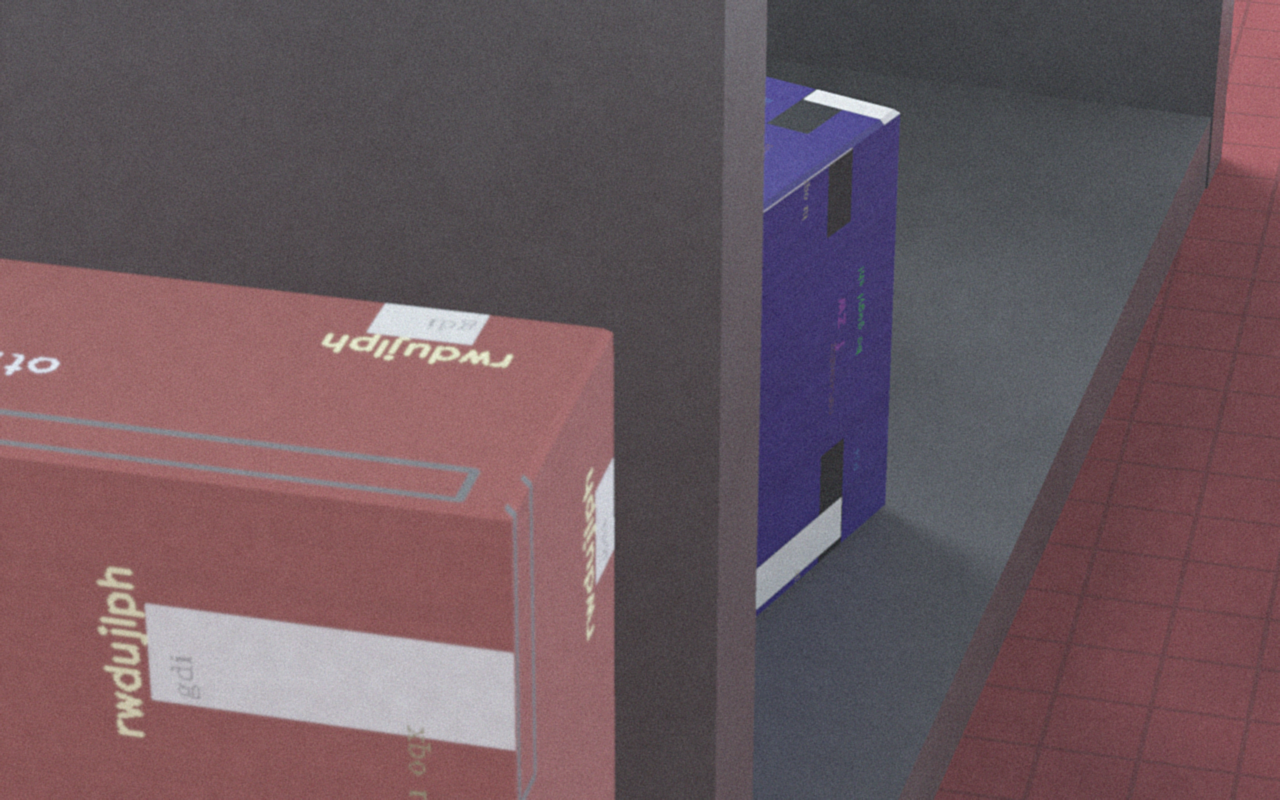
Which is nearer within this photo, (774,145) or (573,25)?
(573,25)

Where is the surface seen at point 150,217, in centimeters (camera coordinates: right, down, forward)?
(-5.8, -2.2, 44.6)

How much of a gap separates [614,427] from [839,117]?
0.184 m

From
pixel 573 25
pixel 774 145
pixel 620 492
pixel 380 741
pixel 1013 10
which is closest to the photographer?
pixel 380 741

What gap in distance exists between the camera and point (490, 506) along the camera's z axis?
0.325 metres

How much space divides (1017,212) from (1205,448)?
0.246 feet

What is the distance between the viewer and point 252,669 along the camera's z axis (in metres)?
0.339

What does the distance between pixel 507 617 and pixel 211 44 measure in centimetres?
12.5

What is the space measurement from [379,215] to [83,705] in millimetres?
105

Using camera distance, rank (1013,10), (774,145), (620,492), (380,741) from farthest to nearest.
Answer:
1. (1013,10)
2. (774,145)
3. (620,492)
4. (380,741)

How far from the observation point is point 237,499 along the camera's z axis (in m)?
0.330

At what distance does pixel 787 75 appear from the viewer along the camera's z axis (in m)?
0.814

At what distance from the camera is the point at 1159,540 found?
26.60 inches

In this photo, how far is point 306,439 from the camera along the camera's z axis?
0.335 m

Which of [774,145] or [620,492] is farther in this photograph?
[774,145]

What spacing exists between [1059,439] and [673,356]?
252 mm

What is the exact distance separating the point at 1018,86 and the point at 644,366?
1.266 ft

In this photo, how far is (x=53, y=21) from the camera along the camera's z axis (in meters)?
0.437

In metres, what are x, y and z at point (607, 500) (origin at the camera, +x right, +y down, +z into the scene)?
(-0.003, 0.010, 0.361)

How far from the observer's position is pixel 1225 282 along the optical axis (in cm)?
76.5

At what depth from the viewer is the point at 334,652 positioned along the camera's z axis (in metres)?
0.335

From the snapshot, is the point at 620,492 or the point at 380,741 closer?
the point at 380,741

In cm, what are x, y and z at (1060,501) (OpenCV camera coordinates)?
(7.6, 1.8, 68.2)
